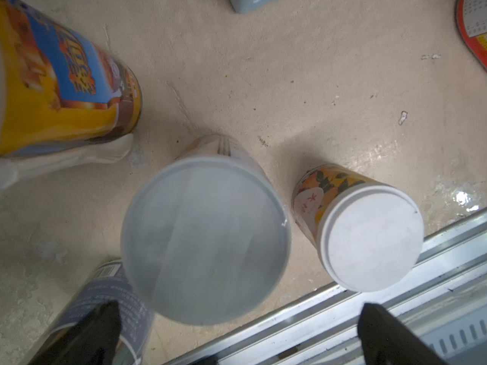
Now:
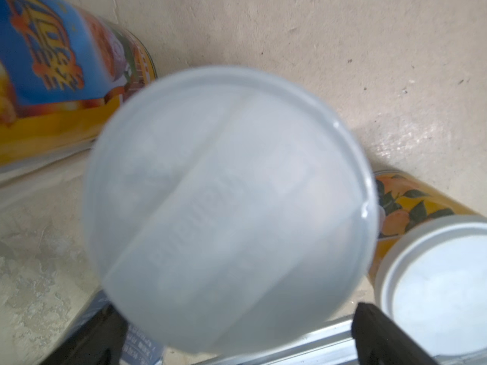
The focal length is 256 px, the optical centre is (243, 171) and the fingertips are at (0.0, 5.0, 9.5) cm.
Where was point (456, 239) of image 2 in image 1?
[364, 197]
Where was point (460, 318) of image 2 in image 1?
[376, 259]
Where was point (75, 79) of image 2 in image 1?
[91, 87]
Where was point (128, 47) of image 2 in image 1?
[121, 69]
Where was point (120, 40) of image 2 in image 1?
[116, 63]
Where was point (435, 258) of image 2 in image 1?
[353, 213]
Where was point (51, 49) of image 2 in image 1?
[78, 65]
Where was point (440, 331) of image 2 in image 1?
[365, 270]
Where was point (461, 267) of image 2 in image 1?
[371, 218]
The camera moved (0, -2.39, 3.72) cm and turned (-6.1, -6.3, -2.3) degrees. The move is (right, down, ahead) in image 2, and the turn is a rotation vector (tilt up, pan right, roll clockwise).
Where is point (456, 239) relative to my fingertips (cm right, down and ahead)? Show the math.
Match in image 1: (364, 197)
Lens distortion: small
Corrected for the turn = (364, 197) rotated by (6.1, 6.3, 2.3) degrees = (399, 176)
Disparity in y = 176 - 239 = -63 px
Pixels from centre = 176 - 171 = 5 px
Depth = (focal length * move down - pixels from centre * move ahead) / disparity = (256 * (-2.39) - 5 * 3.72) / (-63) = (-611.84 - 18.6) / (-63) = -630.44 / (-63) = 10.0 cm
Right of the camera: about 8.4 cm
Down from the camera: about 2.5 cm
From the fingertips = (right, down, depth) - fingertips = (8.4, 2.5, 10.0) - (0.0, 5.0, 9.5) = (8.4, -2.5, 0.5) cm
Between the fingers? no
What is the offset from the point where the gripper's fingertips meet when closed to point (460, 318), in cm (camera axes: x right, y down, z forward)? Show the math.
Match in image 1: (376, 259)
Lens distortion: small
Corrected for the turn = (376, 259) rotated by (6.1, 6.3, 2.3) degrees = (406, 240)
Disparity in y = 240 - 318 = -78 px
Pixels from centre = 240 - 171 = 69 px
Depth = (focal length * move down - pixels from centre * move ahead) / disparity = (256 * (-2.39) - 69 * 3.72) / (-78) = (-611.84 - 256.68) / (-78) = -868.52 / (-78) = 11.1 cm
Right of the camera: about 9.5 cm
Down from the camera: about 6.0 cm
From the fingertips = (right, down, depth) - fingertips = (9.5, 6.0, 11.1) - (0.0, 5.0, 9.5) = (9.5, 1.0, 1.6) cm
Between the fingers? no
